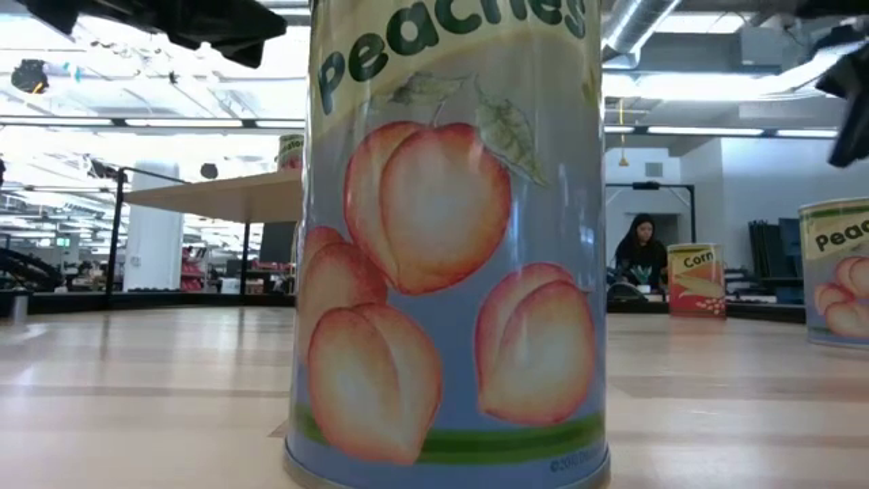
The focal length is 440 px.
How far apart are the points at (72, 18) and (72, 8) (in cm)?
1.5
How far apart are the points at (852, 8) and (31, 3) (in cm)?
62.0
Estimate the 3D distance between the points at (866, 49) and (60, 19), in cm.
63.6
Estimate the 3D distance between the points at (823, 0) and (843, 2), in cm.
1.2
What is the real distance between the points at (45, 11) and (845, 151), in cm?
62.2
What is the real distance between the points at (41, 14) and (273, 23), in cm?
20.1
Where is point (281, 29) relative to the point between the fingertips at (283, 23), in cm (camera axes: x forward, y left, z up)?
-0.2, 0.1, -0.5
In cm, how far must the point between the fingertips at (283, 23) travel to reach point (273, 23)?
0.8
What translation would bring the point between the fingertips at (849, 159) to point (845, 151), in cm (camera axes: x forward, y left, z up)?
1.2, -0.8, 0.8
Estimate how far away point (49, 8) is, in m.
0.374
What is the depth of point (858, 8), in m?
0.299
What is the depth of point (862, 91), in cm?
29.9
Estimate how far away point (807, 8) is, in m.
0.310
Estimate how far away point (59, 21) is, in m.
0.384
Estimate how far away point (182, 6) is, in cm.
33.6
